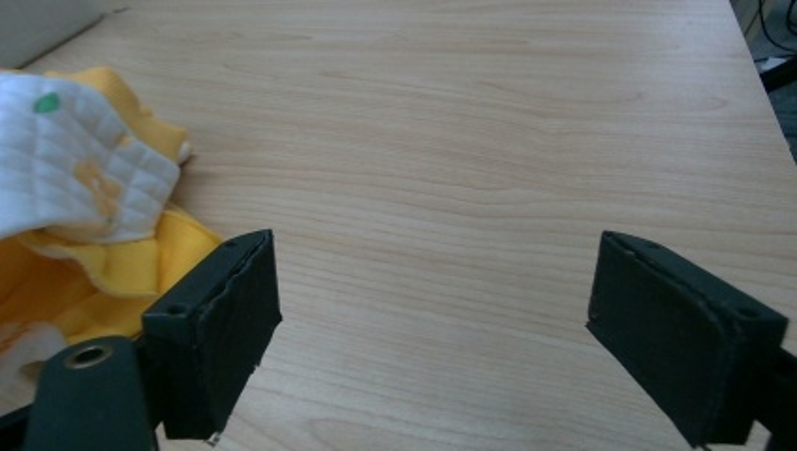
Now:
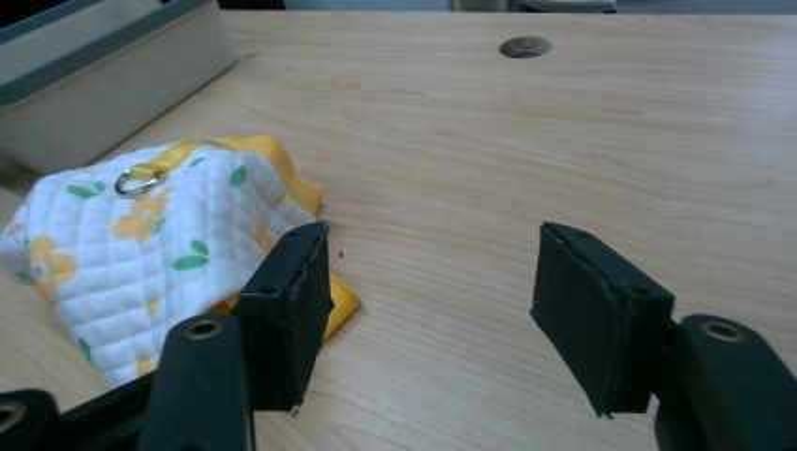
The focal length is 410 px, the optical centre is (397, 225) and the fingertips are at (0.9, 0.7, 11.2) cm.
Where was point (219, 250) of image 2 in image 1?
[5, 182]
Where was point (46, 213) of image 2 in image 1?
out of view
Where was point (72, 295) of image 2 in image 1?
out of view
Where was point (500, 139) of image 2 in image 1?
[388, 76]
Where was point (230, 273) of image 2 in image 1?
[21, 207]
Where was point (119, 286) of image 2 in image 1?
out of view
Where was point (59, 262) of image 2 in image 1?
out of view
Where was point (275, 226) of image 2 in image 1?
[116, 169]
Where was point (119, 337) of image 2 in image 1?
out of view
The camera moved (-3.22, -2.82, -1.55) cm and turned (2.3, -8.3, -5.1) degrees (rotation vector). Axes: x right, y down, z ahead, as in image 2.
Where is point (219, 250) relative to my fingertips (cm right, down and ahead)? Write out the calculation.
In image 1: (5, 182)
Lens distortion: small
Without the rotation = (5, 182) rotated by (-2.3, 8.3, 5.1) degrees = (111, 174)
Disparity in x = 111 - 219 = -108 px
Pixels from centre = 111 - 397 = -286 px
Depth = (focal length · move right - pixels from centre · move ahead) / disparity = (410 · (-3.22) - (-286) · (-1.55)) / (-108) = (-1320.2 - 443.3) / (-108) = -1763.5 / (-108) = 16.3 cm
Right of the camera = (x - centre x) · depth / focal length = (219 - 397) · 16.3 / 410 = -7.1 cm
Down from the camera = (y - centre y) · depth / focal length = (250 - 225) · 16.3 / 410 = 1.0 cm
Offset = (right, down, depth) - fingertips = (-7.1, 1.0, 16.3) - (0.9, 0.7, 11.2) = (-8.0, 0.3, 5.1) cm
If I closed now, would that point be between the fingertips? no
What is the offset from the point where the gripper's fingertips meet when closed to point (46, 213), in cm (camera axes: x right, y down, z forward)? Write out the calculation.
In image 1: out of view, so can't triangulate
Estimated depth ≈ 17.8 cm
Right of the camera ≈ -15.4 cm
Down from the camera ≈ -0.5 cm
Offset = (right, down, depth) - fingertips = (-15.4, -0.5, 17.8) - (0.9, 0.7, 11.2) = (-16.3, -1.2, 6.6) cm
If I closed now, would that point be between the fingertips? no
